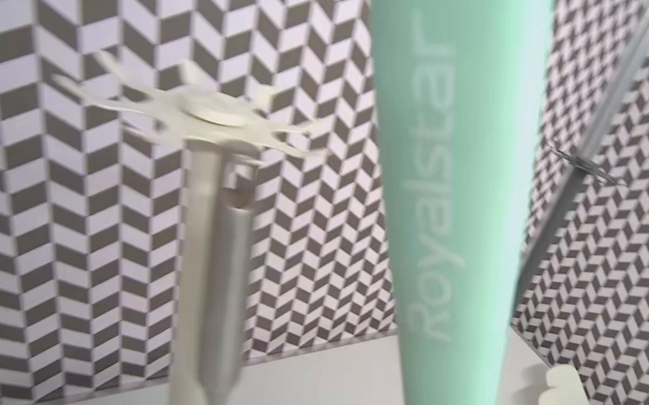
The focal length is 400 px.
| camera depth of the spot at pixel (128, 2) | 38.6 cm |
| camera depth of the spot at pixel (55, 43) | 38.3 cm |
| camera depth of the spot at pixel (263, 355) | 62.2 cm |
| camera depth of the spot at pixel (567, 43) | 57.2 cm |
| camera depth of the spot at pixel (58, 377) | 51.7 cm |
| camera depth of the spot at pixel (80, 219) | 44.9 cm |
